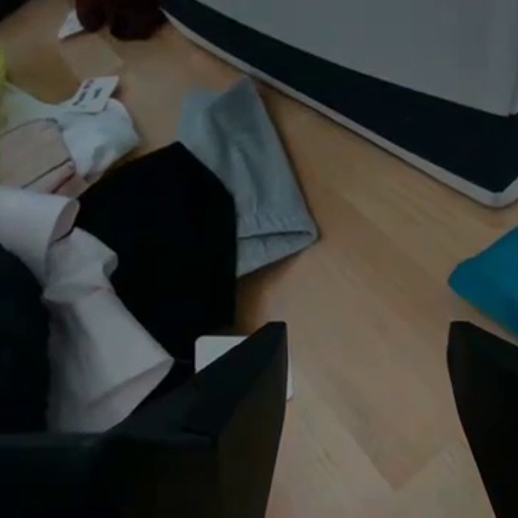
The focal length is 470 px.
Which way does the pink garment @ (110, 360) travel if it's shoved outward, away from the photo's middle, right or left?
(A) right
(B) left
B
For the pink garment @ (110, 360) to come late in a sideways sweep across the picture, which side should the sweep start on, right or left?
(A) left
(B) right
B
